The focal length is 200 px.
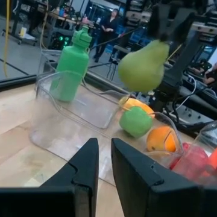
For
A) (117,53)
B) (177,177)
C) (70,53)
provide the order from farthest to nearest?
(117,53) → (70,53) → (177,177)

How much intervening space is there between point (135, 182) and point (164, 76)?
0.693 metres

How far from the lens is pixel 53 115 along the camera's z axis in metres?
0.303

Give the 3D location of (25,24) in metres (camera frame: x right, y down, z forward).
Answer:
(-1.735, -1.750, 3.917)

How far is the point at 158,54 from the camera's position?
33.3 centimetres

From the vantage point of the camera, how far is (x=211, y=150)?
25.7 centimetres

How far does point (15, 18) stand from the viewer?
3.828 m

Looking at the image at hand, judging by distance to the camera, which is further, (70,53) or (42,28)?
(42,28)

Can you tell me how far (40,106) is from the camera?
307 mm

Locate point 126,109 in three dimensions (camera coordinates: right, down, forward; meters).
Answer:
(0.044, 0.003, 0.511)

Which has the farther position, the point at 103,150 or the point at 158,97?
the point at 158,97

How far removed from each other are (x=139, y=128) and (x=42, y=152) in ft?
0.827

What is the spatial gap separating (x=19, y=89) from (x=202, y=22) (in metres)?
0.437

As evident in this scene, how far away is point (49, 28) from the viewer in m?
4.052

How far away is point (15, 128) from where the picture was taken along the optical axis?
1.161ft

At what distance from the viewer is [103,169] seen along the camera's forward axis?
36.3 centimetres

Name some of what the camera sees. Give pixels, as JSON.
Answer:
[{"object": "green pear", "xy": [143, 64]}]

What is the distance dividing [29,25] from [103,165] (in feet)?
14.274
